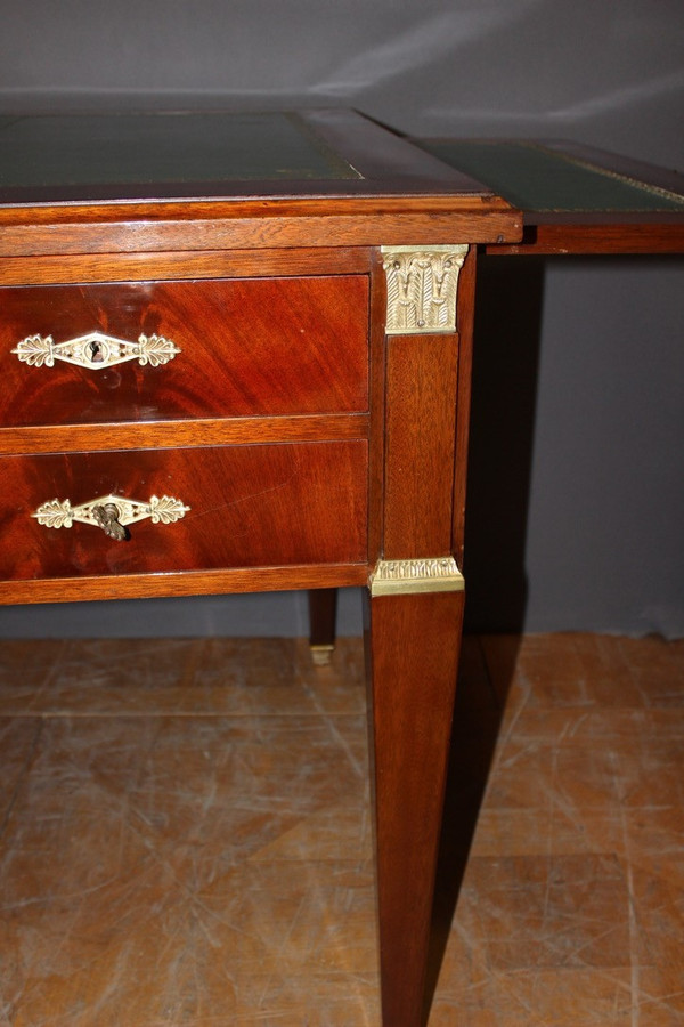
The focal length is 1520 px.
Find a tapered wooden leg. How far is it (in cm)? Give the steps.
Pixel: (322, 624)
Edge pixels: (320, 665), (323, 589)
Size in the image = √((323 - 320)² + (665 - 589)²) = 76 px
Actual size ≈ 9.6 cm
Distance = focal length × actual size / size in the image = 1520 × 9.6 / 76 = 192.0 cm
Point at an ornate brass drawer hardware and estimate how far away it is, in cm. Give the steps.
Pixel: (96, 350)
Edge pixels: (11, 350), (180, 350)
Size in the image = 180 - 11 = 169 px
Actual size ≈ 12.0 cm
Distance = focal length × actual size / size in the image = 1520 × 12.0 / 169 = 107.9 cm
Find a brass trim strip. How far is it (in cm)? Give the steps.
Pixel: (416, 576)
Edge pixels: (369, 579), (462, 574)
Size in the image = √((462 - 369)² + (579 - 574)²) = 93 px
Actual size ≈ 7.1 cm
Distance = focal length × actual size / size in the image = 1520 × 7.1 / 93 = 116.0 cm
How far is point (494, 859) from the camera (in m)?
1.594
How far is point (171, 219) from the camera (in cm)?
102.8
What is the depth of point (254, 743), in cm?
178.1
